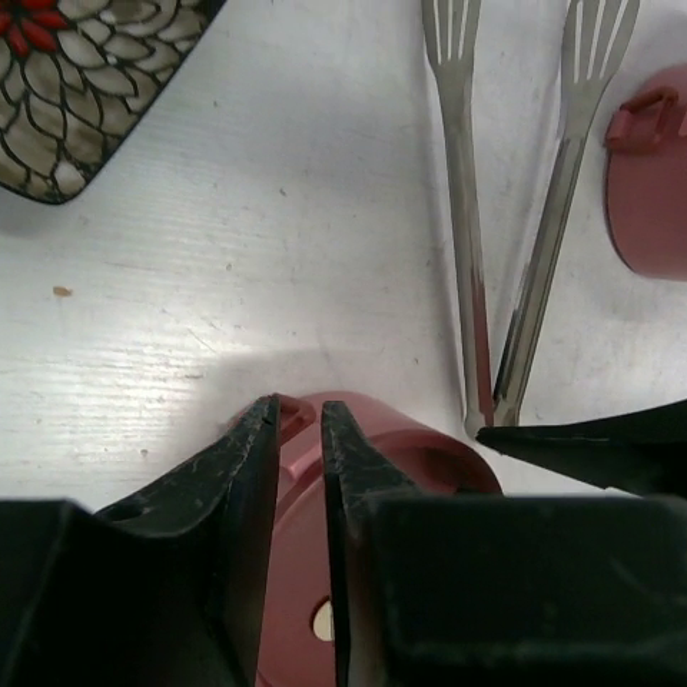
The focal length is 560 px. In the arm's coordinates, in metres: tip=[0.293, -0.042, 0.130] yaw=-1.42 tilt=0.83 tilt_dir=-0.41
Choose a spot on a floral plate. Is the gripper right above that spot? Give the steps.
Floral plate: pixel (45, 122)
Where the gripper would land: (174, 338)
Gap right in the picture ~ -0.047 m
Gap up in the picture ~ 0.086 m
Picture right, in the arm's axes = (cos(yaw), sin(yaw)) = (cos(-1.42), sin(-1.42)) = (0.150, -0.989)
Picture up, in the arm's axes = (-sin(yaw), cos(yaw)) = (0.989, 0.150)
Move = gap right * picture right + gap up * picture up = -0.047 * (0.150, -0.989) + 0.086 * (0.989, 0.150) = (0.078, 0.059) m
Goal = tip + move = (0.293, -0.042) + (0.078, 0.059) = (0.371, 0.017) m
Distance to move = sqrt(0.078**2 + 0.059**2) = 0.098 m
Lined up (within 0.02 m)? 0.098 >= 0.02, so no
